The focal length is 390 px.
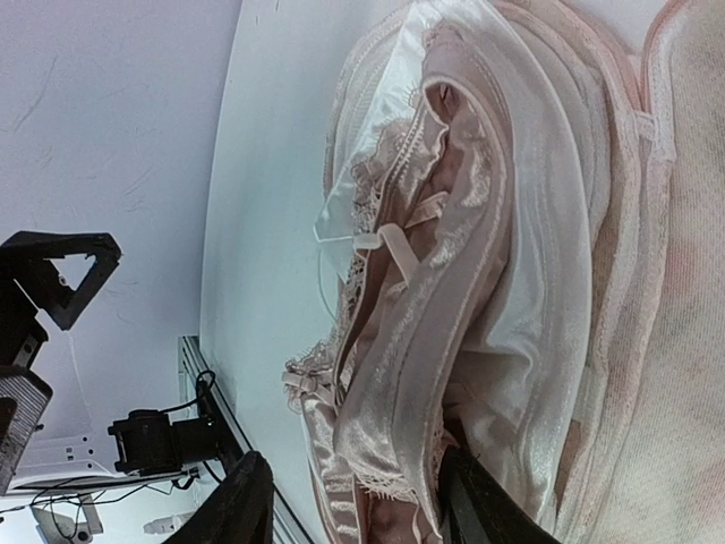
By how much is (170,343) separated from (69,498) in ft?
1.447

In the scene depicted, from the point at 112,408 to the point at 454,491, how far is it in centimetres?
70.6

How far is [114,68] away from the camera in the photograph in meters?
0.406

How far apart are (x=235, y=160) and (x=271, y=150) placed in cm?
11.3

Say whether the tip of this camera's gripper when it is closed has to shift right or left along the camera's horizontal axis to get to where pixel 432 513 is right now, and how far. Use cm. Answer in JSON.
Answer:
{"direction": "right", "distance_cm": 1.9}

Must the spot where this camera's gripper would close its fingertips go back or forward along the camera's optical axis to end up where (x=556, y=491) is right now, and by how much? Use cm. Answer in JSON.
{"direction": "forward", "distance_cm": 2.2}

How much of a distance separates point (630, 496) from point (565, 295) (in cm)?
9.5

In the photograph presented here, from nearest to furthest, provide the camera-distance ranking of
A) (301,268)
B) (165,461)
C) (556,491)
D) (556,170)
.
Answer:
(556,170) → (556,491) → (301,268) → (165,461)

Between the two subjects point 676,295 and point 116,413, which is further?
point 116,413

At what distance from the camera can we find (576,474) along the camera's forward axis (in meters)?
0.113

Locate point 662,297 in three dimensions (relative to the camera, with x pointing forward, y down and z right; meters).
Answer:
(0.102, 0.008, 0.102)

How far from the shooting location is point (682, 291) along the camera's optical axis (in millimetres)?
96

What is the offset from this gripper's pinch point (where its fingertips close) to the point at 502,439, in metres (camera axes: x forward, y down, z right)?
(0.009, -0.002, 0.043)

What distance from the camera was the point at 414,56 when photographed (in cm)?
13.3

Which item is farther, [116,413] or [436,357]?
[116,413]

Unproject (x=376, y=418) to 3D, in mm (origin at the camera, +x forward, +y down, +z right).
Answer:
(110, 43, 6)

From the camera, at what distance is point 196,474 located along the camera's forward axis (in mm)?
690

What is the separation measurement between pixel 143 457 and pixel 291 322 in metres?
0.290

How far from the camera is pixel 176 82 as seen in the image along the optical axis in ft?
1.516

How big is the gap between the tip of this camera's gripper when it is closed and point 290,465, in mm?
295

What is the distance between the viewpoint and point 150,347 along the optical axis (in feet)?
1.917

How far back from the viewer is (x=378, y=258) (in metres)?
0.147

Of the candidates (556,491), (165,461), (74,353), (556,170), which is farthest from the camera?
(74,353)

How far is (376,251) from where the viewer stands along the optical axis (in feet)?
0.482

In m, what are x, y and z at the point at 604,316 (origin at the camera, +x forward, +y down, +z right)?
(0.104, 0.014, 0.078)

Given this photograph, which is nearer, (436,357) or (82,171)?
(436,357)

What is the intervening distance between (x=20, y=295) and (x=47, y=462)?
1.077 feet
